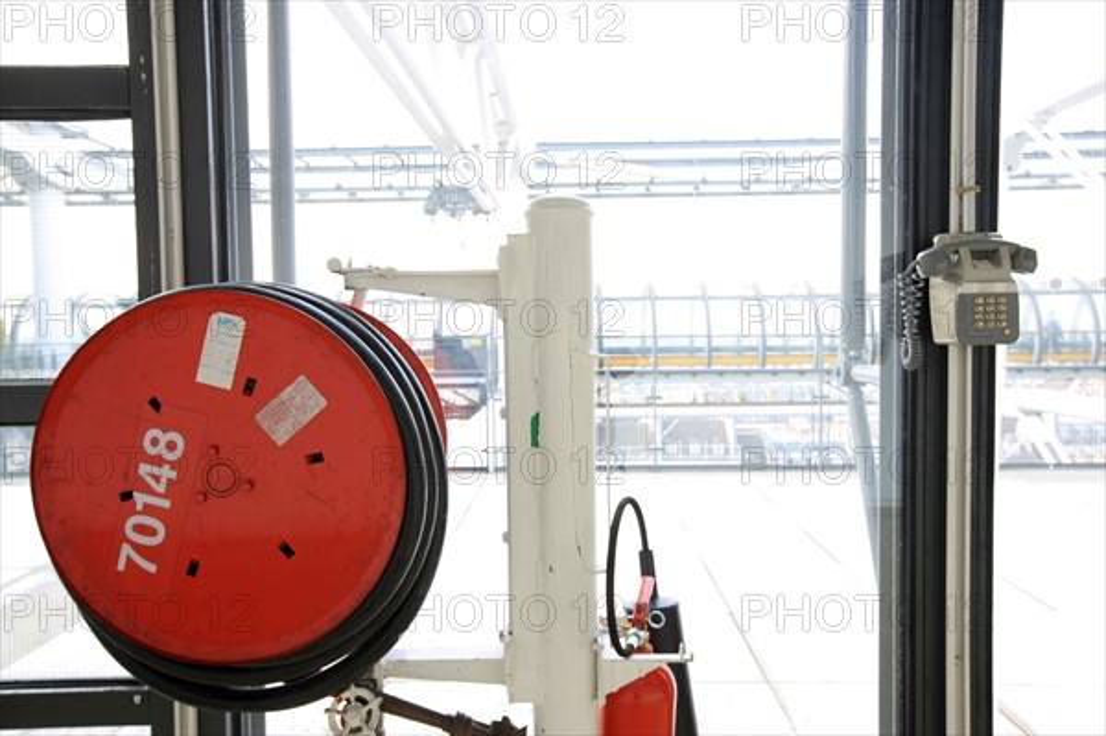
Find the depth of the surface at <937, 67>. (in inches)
64.0
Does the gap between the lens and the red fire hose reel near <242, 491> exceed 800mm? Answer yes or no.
Yes
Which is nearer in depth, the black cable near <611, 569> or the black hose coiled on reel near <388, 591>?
black hose coiled on reel
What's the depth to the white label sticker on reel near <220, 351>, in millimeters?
1132
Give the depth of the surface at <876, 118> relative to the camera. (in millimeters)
1765
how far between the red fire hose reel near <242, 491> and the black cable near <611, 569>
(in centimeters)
63.8
